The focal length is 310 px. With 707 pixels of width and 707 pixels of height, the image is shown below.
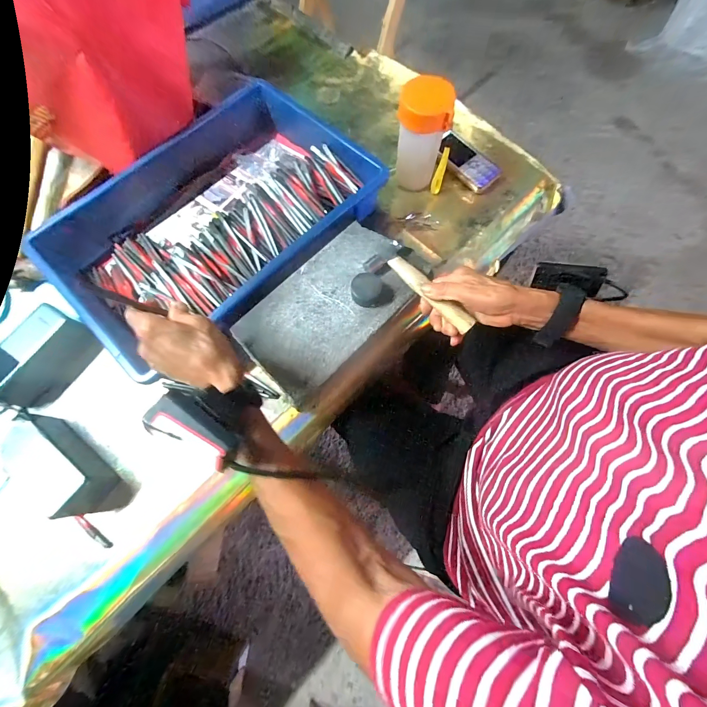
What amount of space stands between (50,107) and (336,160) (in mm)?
397

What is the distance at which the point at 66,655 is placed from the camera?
349 millimetres

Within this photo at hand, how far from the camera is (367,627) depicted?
192mm

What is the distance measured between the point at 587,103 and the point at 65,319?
206.2 centimetres

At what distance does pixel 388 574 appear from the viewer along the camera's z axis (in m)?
0.217

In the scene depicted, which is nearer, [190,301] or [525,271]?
[190,301]

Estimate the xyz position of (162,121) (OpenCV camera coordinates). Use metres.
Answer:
(-0.273, -0.332, 0.451)

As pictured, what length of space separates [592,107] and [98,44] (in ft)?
6.188

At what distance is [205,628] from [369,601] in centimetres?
81.9

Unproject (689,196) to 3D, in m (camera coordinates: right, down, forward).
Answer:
(1.384, -0.647, 1.295)

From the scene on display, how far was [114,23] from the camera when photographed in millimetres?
380

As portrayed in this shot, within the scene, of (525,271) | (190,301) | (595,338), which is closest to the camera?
(595,338)

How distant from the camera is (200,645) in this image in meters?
0.721

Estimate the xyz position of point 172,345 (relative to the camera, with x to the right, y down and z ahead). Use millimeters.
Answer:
(-152, -6, 264)

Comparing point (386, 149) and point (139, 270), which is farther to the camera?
point (386, 149)

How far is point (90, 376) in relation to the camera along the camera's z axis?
0.446 meters

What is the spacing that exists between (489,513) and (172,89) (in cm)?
66.2

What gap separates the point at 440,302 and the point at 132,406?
44.8 centimetres

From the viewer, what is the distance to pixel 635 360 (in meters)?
0.267

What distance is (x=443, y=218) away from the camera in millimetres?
509

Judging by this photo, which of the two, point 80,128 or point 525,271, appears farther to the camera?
point 525,271

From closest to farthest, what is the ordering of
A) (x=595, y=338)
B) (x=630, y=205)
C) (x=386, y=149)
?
1. (x=595, y=338)
2. (x=386, y=149)
3. (x=630, y=205)

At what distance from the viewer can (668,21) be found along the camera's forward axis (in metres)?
1.355
